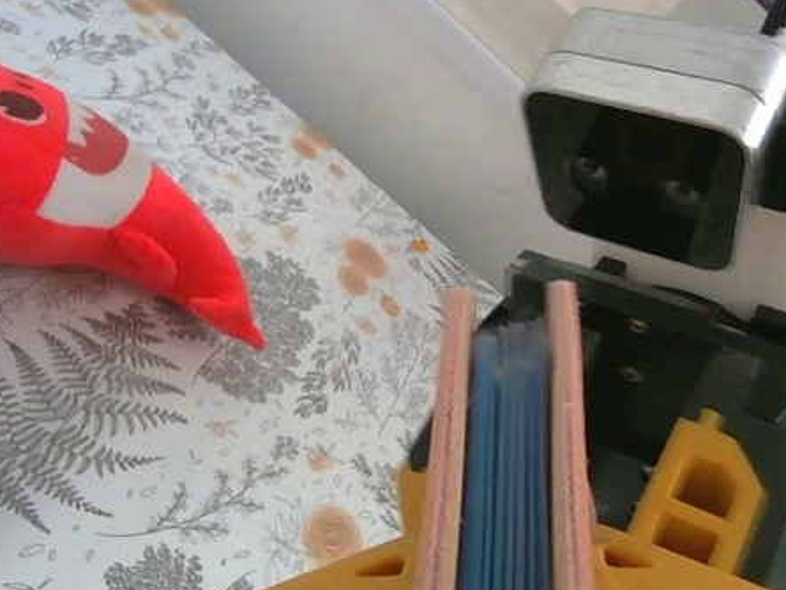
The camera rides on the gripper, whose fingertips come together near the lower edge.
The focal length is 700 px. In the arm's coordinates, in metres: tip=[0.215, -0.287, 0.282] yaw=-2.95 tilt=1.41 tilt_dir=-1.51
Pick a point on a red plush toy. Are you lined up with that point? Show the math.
Red plush toy: at (39, 181)
Where the gripper would land if it went straight down: below the picture
Offset right in the picture: about -0.133 m
Offset up in the picture: about 0.249 m
Picture right, in the arm's axes = (cos(yaw), sin(yaw)) = (cos(-2.95), sin(-2.95)) = (-0.982, -0.190)
Picture up, in the arm's axes = (-sin(yaw), cos(yaw)) = (0.190, -0.982)
Move = offset right * picture right + offset up * picture up = -0.133 * (-0.982, -0.190) + 0.249 * (0.190, -0.982) = (0.178, -0.219) m
Target = tip + move = (0.215, -0.287) + (0.178, -0.219) = (0.393, -0.506) m
Distance to move = sqrt(0.178^2 + (-0.219)^2) = 0.282 m
Lined up (within 0.02 m)? 0.282 >= 0.02, so no
